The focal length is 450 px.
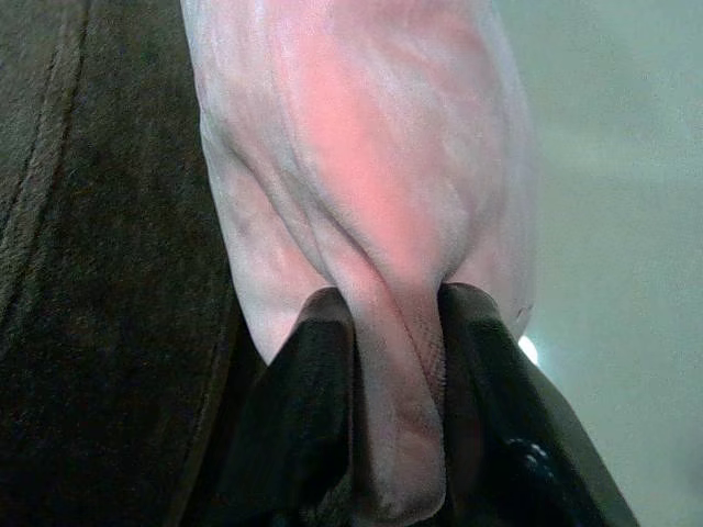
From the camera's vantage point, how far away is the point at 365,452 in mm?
71

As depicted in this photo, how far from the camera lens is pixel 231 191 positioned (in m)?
0.141

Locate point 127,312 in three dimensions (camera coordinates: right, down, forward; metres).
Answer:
(-0.088, 0.019, 0.174)

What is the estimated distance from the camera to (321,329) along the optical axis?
7.0 cm

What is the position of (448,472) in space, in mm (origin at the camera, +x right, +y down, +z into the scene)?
(16, 35, 76)

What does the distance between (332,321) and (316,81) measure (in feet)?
0.157

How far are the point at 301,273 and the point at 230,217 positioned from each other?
0.038 m

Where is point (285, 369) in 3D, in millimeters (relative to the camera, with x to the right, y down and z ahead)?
(-10, 15, 66)

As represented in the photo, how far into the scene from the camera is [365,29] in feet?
0.318

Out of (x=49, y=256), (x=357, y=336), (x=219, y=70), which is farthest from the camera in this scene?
(x=49, y=256)

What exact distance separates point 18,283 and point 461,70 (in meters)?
0.156

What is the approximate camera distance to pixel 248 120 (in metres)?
0.104

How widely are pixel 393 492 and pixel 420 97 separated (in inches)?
3.13

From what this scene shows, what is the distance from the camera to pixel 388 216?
0.082 metres

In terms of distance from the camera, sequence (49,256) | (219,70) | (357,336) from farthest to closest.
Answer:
(49,256)
(219,70)
(357,336)

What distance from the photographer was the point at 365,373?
7.5 centimetres

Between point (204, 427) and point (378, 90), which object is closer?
point (378, 90)

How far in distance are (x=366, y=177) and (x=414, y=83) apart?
3.1 centimetres

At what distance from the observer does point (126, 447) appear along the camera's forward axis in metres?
0.168

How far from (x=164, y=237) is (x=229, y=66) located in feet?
0.319

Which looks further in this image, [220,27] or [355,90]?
[220,27]

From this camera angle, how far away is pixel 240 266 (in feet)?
0.436

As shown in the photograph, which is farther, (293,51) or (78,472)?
(78,472)
